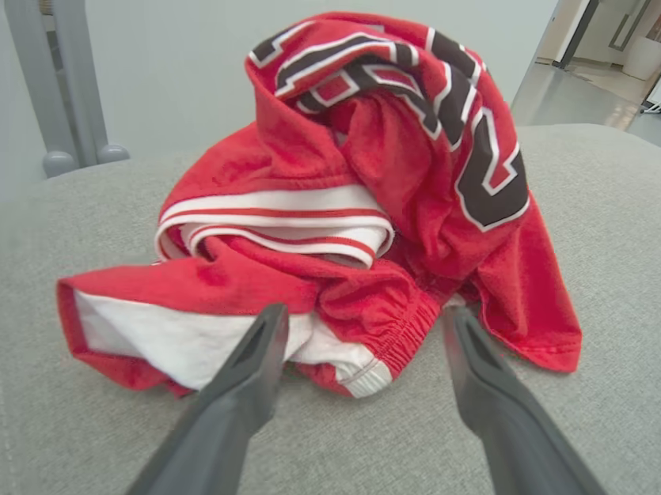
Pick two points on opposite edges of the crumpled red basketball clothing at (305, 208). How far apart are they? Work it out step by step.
Actual span ≈ 15.3 cm
Opposite edges: (285, 30), (327, 388)
Span in pixels = √((327 - 285)² + (388 - 30)²) = 360 px
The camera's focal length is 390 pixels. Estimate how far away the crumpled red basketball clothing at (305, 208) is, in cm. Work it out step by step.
Distance from the camera = focal length · actual span / span in pixels = 390 · 15.3 / 360 = 16.6 cm
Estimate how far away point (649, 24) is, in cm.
347.8
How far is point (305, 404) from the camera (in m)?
0.191
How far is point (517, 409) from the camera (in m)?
0.074
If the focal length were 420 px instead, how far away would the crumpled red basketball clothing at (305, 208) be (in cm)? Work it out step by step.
Distance from the camera = focal length · actual span / span in pixels = 420 · 15.3 / 360 = 17.9 cm
